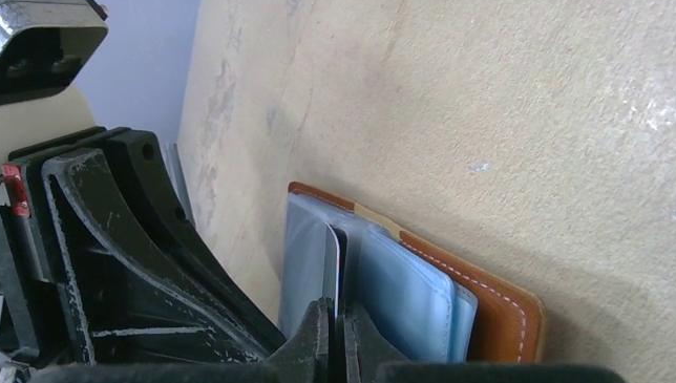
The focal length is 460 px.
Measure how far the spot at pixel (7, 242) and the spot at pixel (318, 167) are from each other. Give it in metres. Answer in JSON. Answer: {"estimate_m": 0.132}
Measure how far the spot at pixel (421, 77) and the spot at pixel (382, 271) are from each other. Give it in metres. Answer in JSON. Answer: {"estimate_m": 0.069}
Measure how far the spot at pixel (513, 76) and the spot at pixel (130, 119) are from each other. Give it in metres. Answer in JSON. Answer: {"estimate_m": 0.607}
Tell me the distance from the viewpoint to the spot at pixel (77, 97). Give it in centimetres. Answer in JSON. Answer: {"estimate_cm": 20.2}
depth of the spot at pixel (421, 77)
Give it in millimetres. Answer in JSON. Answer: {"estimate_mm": 161}
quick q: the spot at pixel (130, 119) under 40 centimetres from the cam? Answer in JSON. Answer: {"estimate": false}
